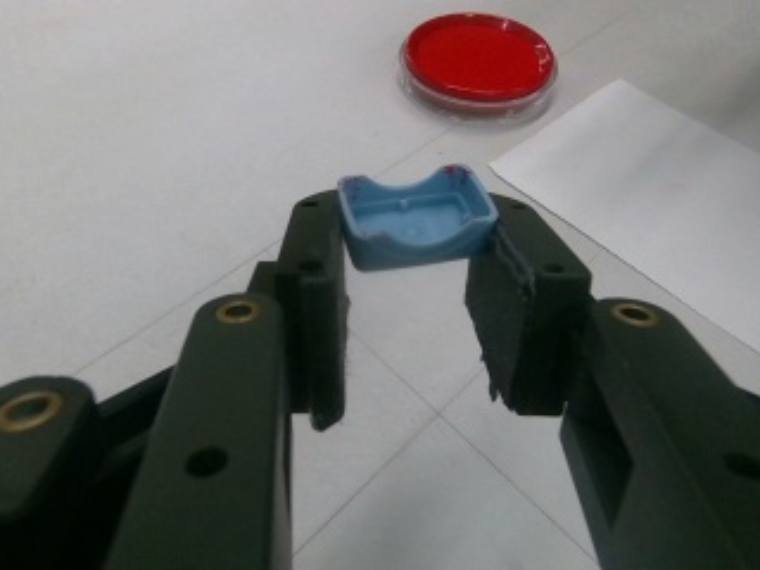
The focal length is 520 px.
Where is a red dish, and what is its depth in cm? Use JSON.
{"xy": [478, 58], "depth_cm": 26.2}
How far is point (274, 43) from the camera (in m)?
0.290
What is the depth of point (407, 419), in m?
0.165
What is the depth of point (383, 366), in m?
0.175
